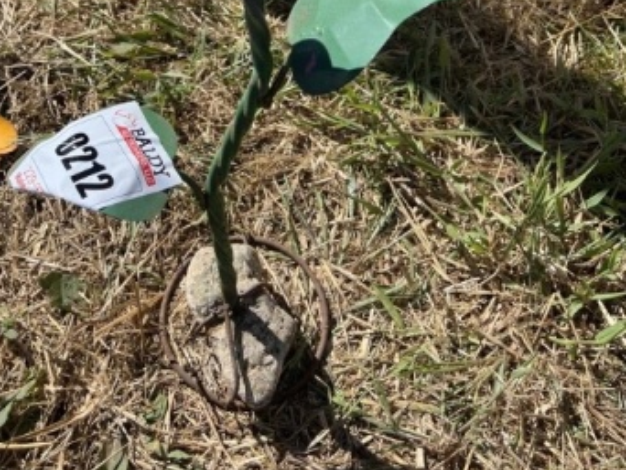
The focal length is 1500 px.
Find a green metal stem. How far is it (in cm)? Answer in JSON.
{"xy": [257, 55], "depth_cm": 134.0}
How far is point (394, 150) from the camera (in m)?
1.960
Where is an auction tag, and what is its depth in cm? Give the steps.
Pixel: (99, 161)
Opposite edges: (10, 174), (165, 150)
Size in pixels = √((165 - 10)² + (174 - 150)²) = 157 px
Real size ≈ 14.7 cm
Distance = focal length × real size / size in pixels = 1500 × 14.7 / 157 = 140.4 cm
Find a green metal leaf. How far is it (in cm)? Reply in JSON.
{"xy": [363, 13], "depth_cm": 130.6}
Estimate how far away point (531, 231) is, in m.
1.876
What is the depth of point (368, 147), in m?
1.965
